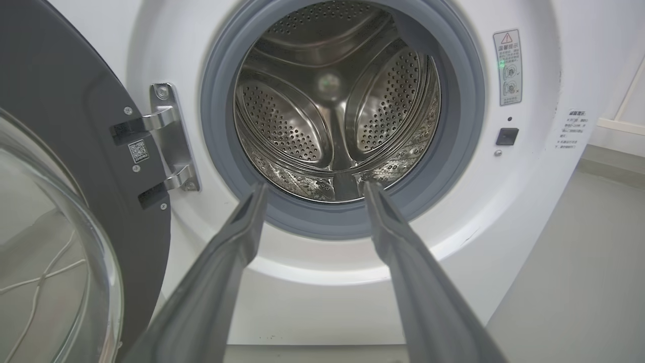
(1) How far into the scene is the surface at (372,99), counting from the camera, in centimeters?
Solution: Roughly 66.5 centimeters.
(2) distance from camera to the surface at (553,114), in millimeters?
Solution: 274 millimeters, roughly.
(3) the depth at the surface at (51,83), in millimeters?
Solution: The surface at (51,83) sits about 178 millimeters away.
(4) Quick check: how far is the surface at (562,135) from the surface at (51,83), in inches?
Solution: Approximately 19.9 inches.
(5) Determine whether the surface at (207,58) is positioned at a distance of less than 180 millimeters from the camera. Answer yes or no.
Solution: No
